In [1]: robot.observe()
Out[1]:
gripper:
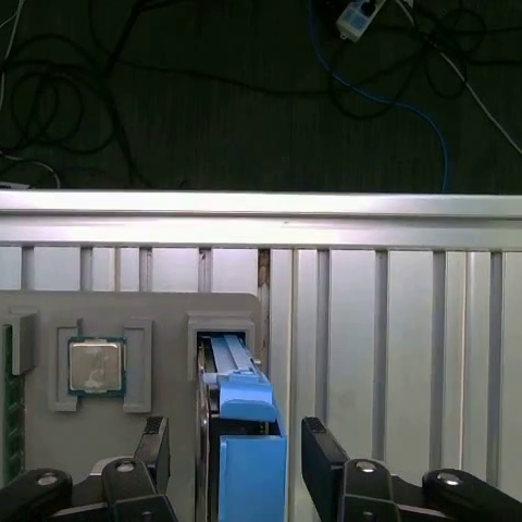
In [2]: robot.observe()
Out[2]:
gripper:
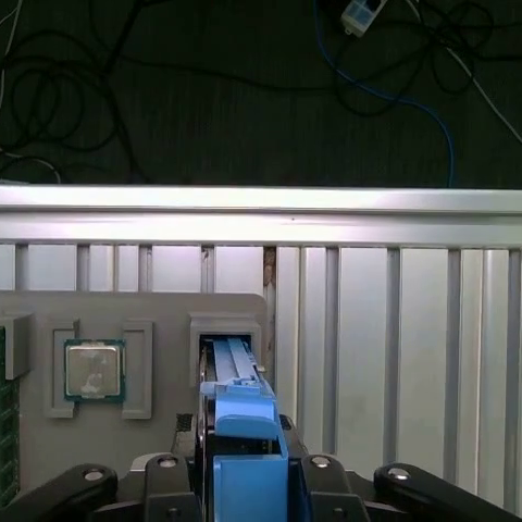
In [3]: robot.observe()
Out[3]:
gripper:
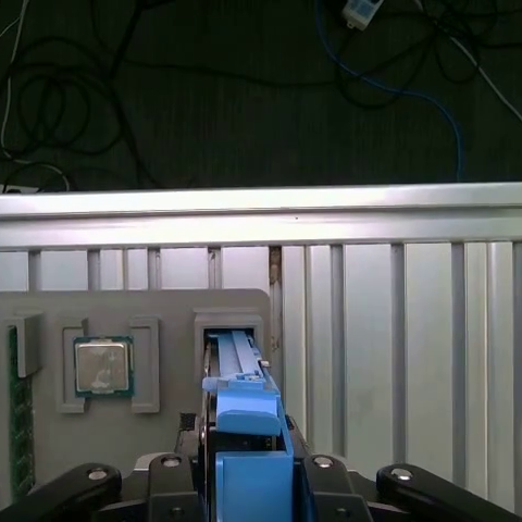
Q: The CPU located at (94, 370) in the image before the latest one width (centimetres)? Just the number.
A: 3.7
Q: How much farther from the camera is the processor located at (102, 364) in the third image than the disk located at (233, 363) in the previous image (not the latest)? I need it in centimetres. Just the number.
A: 8.2
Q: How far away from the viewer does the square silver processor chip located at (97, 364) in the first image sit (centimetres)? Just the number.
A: 27.1
